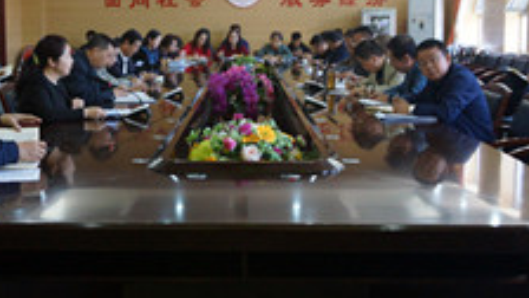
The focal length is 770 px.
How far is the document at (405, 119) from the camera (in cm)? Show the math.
Endpoints: (375, 117), (436, 121)
Physical span ≈ 38.3 cm
Span in the image = sqrt((436 - 375)^2 + (121 - 117)^2) = 61 px
Depth = focal length * physical span / span in the image = 770 * 38.3 / 61 = 483.5 cm
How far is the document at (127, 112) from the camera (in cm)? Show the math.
Endpoints: (105, 114), (148, 109)
Physical span ≈ 28.1 cm
Span in the image = sqrt((148 - 105)^2 + (114 - 109)^2) = 43 px
Depth = focal length * physical span / span in the image = 770 * 28.1 / 43 = 503.2 cm
